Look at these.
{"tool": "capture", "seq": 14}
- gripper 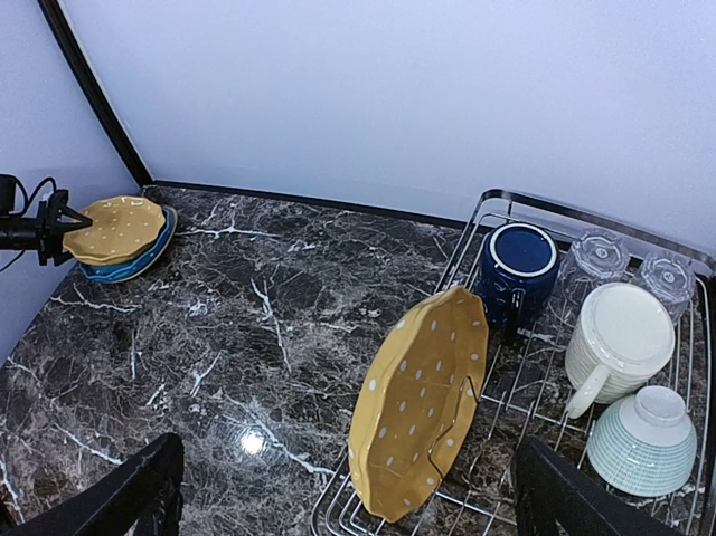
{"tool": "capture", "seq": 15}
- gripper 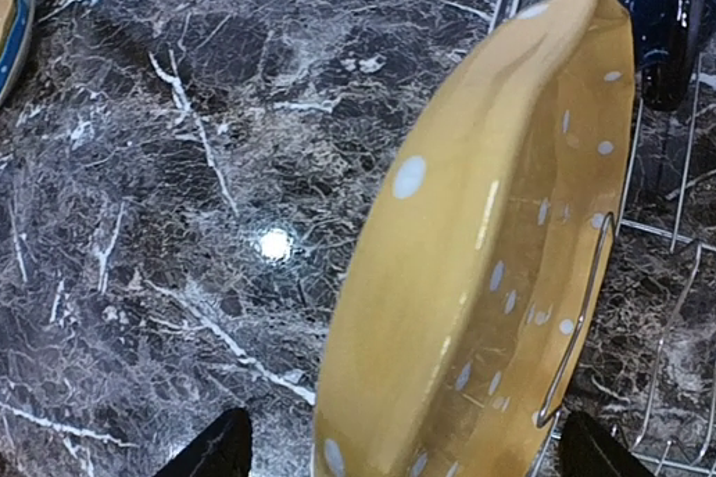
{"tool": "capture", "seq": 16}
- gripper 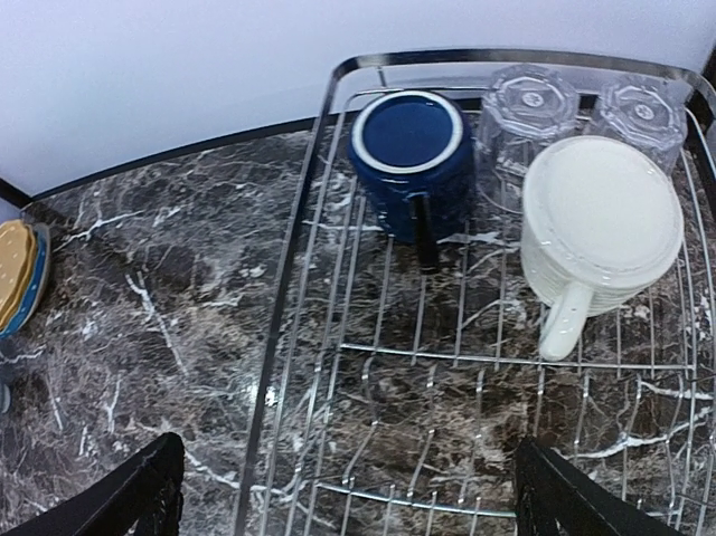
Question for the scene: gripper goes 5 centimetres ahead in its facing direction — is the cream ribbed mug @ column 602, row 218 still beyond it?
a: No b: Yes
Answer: b
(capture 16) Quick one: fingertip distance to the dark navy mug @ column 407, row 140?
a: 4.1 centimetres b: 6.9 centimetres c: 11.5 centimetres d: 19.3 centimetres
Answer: d
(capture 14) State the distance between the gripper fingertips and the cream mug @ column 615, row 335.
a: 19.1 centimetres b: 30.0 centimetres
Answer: b
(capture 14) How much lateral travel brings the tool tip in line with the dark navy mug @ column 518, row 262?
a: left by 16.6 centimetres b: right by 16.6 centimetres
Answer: b
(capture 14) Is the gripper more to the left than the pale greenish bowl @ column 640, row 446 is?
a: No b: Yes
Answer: b
